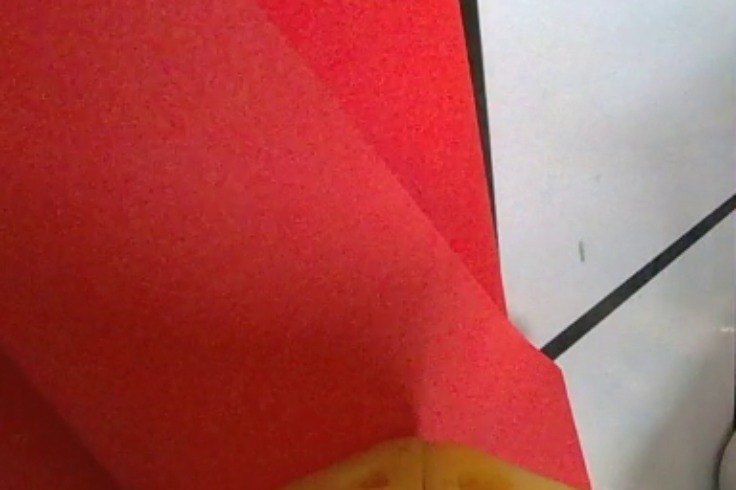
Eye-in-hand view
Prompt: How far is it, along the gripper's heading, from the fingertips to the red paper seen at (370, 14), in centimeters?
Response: 1.6 cm

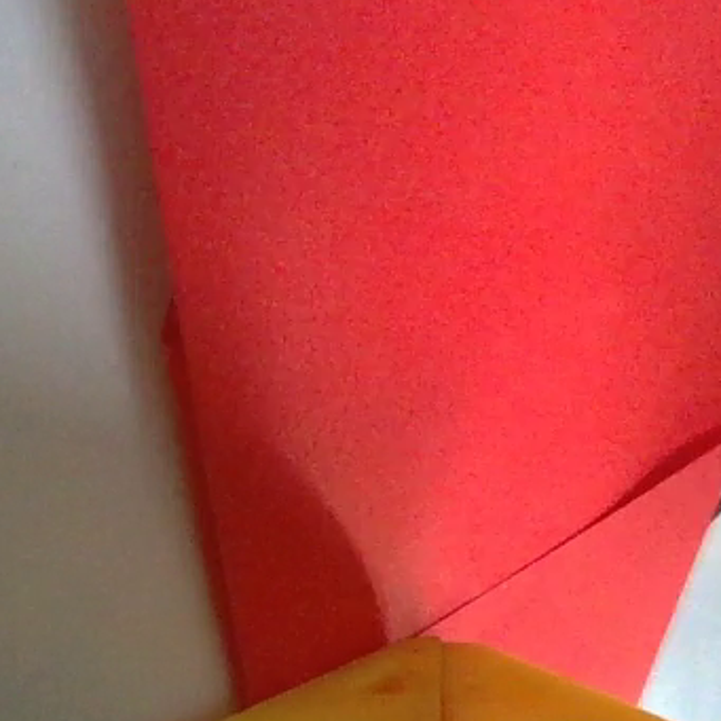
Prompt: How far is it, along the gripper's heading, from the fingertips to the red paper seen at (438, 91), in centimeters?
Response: 2.1 cm

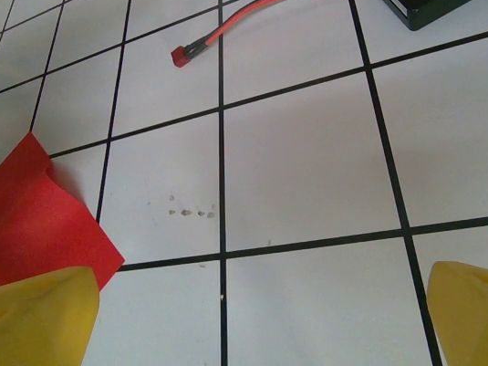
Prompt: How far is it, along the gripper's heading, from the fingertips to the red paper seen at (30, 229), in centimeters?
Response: 15.2 cm

